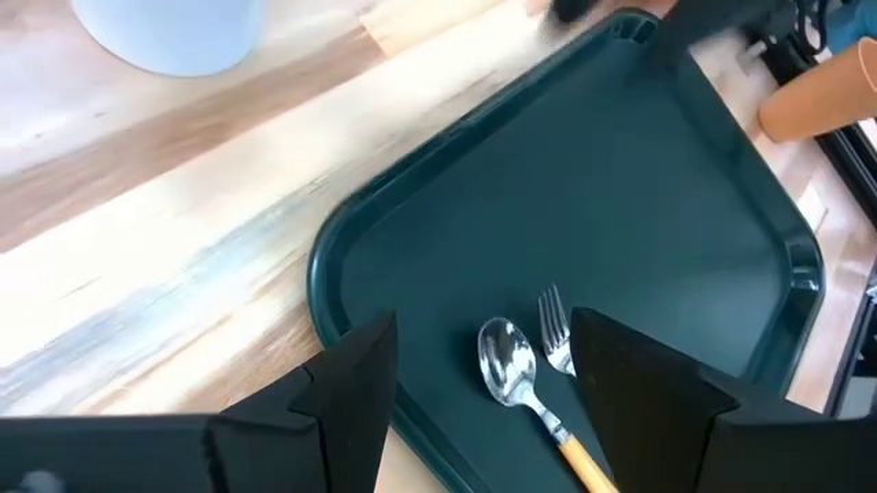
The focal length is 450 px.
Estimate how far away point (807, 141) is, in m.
0.558
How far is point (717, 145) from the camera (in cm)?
46.6
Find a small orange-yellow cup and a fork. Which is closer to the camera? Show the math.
Small orange-yellow cup: at (826, 100), depth ≈ 46.7 cm
Fork: at (552, 317), depth ≈ 31.8 cm
Comparison: 31.8 < 46.7
Closer to the camera: fork
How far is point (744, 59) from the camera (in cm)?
54.8
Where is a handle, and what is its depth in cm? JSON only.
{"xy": [577, 456], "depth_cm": 29.5}
